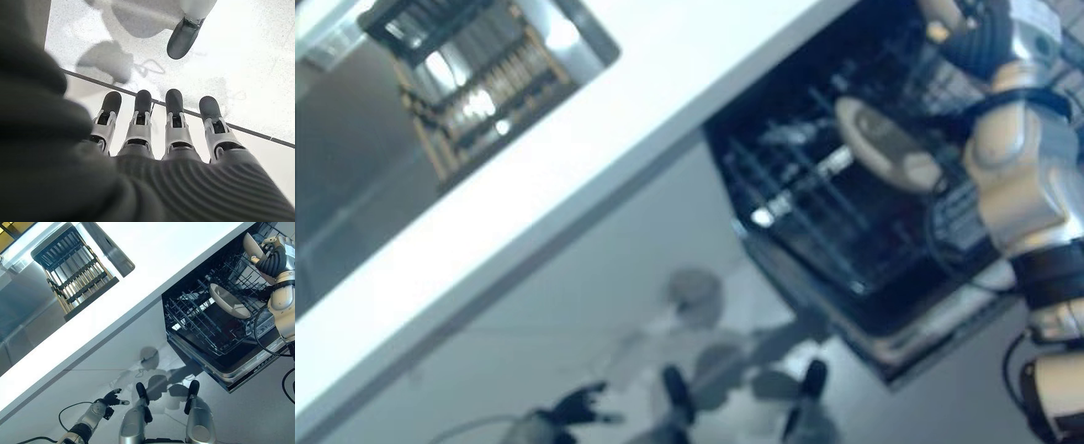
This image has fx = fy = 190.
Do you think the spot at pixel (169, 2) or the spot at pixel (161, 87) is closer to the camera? spot at pixel (169, 2)
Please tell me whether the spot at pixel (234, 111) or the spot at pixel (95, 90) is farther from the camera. spot at pixel (234, 111)
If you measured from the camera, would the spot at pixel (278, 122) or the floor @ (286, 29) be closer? floor @ (286, 29)
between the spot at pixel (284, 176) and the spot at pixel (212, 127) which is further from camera spot at pixel (284, 176)
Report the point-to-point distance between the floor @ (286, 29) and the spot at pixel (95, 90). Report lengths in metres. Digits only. 0.532
